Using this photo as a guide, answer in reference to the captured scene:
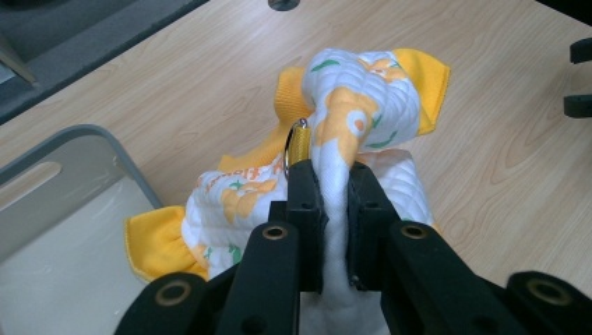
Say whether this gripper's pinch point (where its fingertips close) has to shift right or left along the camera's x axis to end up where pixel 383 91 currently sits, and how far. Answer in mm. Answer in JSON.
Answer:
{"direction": "right", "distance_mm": 25}

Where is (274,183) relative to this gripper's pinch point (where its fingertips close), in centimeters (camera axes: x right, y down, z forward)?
(-2.0, 0.0, 2.4)

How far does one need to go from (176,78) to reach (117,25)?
4.006 feet

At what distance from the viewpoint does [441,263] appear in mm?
60

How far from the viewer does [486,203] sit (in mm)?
308

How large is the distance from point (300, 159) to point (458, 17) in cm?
43.9

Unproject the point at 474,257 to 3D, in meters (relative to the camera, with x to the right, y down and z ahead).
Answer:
(0.169, 0.085, 0.286)

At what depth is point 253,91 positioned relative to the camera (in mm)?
383

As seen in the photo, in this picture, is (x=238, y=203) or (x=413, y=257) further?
(x=238, y=203)

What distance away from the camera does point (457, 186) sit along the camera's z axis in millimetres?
318

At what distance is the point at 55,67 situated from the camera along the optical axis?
122.6 cm

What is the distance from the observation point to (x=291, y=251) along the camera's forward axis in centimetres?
6.5

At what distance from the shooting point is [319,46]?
412 millimetres

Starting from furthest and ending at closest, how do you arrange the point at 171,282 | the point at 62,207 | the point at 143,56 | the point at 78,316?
the point at 143,56 > the point at 62,207 > the point at 78,316 > the point at 171,282

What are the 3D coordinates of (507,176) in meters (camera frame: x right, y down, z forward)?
(0.225, 0.009, 0.320)

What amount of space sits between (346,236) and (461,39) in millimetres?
426

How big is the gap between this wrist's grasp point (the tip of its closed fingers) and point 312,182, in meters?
0.023

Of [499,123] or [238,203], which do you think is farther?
[499,123]

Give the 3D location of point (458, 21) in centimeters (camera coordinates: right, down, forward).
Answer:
(22.7, -20.5, 42.1)

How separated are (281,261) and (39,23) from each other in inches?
72.74

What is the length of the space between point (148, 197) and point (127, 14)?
1.472 metres

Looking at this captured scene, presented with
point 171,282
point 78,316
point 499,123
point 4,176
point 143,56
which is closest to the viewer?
point 171,282

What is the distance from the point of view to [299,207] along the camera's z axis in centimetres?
7.9

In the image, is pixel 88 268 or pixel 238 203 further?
pixel 88 268

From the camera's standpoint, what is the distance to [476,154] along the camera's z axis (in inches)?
13.09

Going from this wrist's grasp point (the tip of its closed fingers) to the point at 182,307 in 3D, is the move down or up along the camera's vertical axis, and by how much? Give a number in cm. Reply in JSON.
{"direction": "down", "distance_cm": 1.8}

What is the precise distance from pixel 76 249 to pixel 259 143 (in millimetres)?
217
